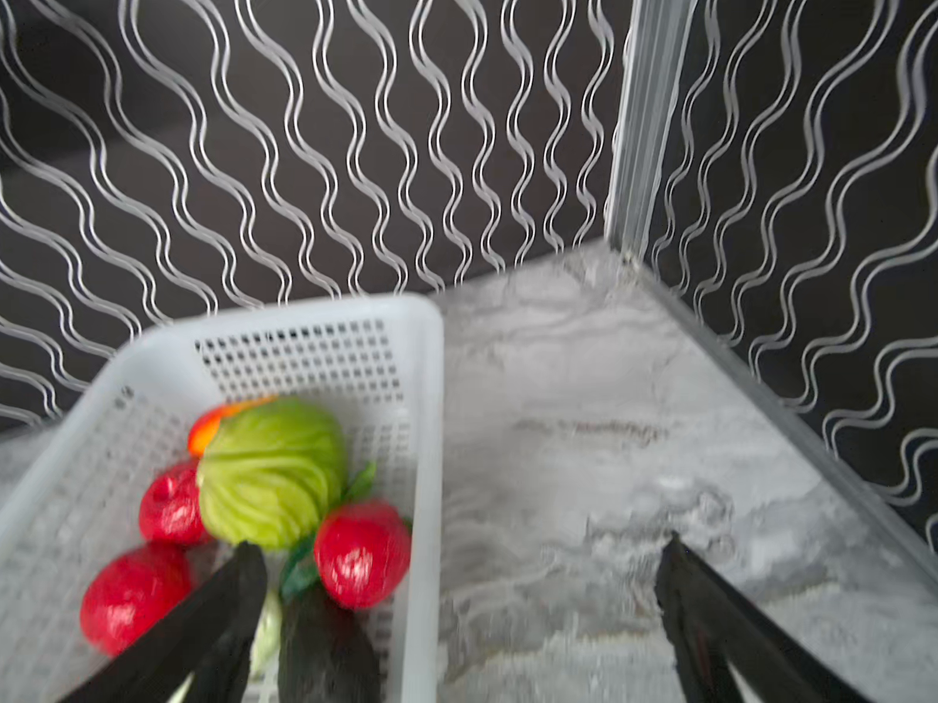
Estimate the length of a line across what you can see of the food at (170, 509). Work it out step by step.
Actual size ≈ 4.9 cm
Edges: (164, 472), (177, 543)
Size in pixels = √((177 − 164)² + (543 − 472)²) = 72 px
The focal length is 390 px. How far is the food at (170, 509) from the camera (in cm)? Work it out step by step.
Distance = focal length × actual size ÷ size in pixels = 390 × 4.9 ÷ 72 = 26.5 cm
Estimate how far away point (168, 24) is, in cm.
29.0
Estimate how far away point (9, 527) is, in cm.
22.9
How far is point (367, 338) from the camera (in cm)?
32.2
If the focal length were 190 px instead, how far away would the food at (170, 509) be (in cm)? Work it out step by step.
Distance = focal length × actual size ÷ size in pixels = 190 × 4.9 ÷ 72 = 12.9 cm
